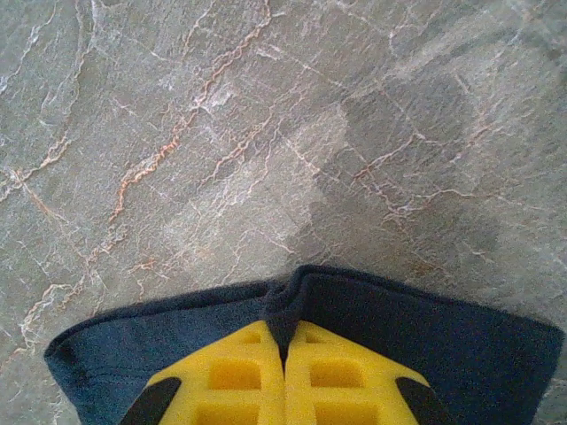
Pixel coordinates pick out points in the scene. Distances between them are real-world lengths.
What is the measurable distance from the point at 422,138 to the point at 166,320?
0.303ft

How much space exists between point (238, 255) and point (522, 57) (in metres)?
0.083

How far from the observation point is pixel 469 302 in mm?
85

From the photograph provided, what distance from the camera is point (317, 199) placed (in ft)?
0.297

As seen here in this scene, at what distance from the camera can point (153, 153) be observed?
102 millimetres

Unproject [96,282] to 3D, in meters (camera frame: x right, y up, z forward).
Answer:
(-0.067, -0.026, 0.120)

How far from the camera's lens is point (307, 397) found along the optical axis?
0.189 feet

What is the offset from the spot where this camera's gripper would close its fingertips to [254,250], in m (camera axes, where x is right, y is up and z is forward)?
(-0.010, 0.024, 0.006)

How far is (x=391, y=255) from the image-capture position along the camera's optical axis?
0.290 feet

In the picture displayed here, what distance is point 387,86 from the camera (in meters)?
0.080

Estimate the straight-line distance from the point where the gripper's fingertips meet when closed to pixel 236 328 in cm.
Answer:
1.9

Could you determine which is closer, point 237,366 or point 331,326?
point 237,366

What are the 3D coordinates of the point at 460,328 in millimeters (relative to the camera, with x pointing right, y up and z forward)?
(43, -30, 86)

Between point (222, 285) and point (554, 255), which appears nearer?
point (554, 255)

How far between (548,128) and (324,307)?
67 mm

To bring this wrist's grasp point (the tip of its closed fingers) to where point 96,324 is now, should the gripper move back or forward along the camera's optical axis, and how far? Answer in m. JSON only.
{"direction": "forward", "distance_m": 0.027}

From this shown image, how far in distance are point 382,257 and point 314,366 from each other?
33 millimetres

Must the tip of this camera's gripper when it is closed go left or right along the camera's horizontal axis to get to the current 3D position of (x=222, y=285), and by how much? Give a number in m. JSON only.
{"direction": "left", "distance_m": 0.020}

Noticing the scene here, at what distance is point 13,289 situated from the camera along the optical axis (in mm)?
134

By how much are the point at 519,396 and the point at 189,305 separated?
9.3cm

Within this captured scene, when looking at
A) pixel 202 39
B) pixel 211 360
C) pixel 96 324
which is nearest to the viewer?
pixel 211 360

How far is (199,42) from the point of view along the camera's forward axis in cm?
9.0

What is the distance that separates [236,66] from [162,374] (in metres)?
0.073

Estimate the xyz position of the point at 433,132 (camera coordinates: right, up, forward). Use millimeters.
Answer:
(34, 18, 79)

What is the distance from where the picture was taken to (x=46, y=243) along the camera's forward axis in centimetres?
12.3

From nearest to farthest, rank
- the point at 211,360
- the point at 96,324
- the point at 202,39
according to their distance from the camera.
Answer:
the point at 211,360 → the point at 202,39 → the point at 96,324
